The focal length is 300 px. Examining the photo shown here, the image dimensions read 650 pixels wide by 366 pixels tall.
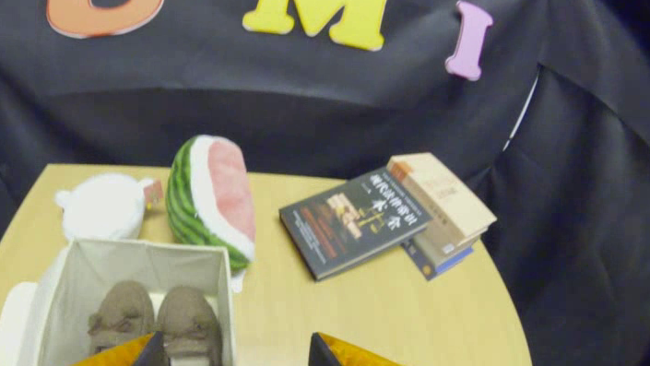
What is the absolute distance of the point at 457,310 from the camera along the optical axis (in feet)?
1.75

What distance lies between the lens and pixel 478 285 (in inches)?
24.48

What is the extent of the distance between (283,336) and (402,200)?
37.0 centimetres

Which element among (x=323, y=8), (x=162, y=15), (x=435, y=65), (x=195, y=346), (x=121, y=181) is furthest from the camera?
(x=435, y=65)

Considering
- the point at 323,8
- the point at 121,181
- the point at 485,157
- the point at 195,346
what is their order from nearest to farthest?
the point at 195,346, the point at 121,181, the point at 323,8, the point at 485,157

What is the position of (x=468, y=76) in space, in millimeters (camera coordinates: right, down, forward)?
(490, -394, 823)

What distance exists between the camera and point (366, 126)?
82.3 centimetres

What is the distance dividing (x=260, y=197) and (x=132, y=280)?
361mm

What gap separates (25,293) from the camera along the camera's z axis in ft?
0.84

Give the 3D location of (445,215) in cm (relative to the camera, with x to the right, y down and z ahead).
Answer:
(25.8, 6.9, 58.7)

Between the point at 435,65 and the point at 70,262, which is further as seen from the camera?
the point at 435,65

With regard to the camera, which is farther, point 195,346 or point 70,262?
point 195,346

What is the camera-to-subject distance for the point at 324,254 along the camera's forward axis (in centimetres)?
49.7

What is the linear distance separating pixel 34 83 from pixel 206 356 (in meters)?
0.77

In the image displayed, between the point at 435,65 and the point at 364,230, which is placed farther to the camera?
the point at 435,65

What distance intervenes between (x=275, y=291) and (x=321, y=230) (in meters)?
0.15

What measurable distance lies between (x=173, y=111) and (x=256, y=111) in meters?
0.20

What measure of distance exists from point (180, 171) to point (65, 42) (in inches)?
18.99

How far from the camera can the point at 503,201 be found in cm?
103.9

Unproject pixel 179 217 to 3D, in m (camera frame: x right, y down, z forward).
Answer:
(-0.212, 0.056, 0.397)

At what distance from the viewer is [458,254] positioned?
0.61 metres

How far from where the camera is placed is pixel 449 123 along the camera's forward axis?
917mm

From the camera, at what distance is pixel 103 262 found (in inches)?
10.86
